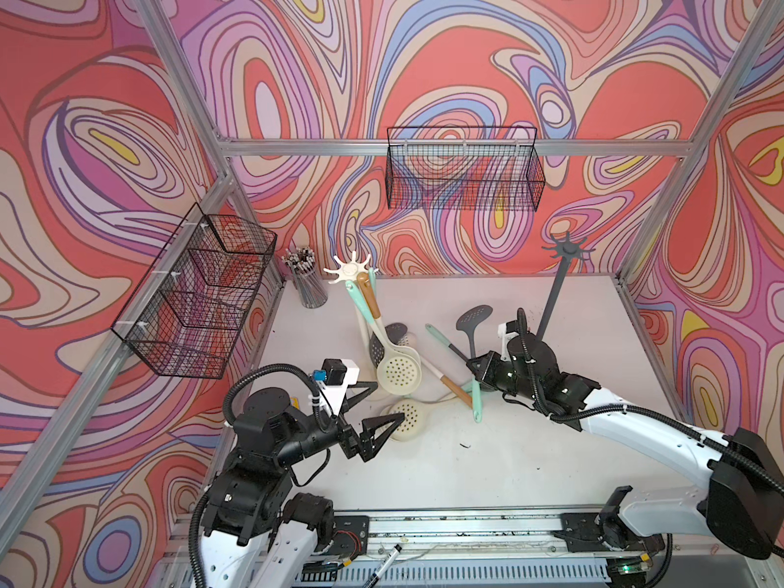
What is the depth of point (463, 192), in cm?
104.1
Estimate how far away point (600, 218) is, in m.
1.103
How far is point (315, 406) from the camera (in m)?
0.525
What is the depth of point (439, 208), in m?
1.077
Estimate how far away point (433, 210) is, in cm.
108.4
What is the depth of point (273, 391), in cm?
48.7
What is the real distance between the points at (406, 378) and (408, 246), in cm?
50.4
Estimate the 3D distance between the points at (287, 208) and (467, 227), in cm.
54.4
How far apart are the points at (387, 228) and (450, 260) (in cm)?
23.9
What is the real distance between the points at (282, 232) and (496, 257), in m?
0.689
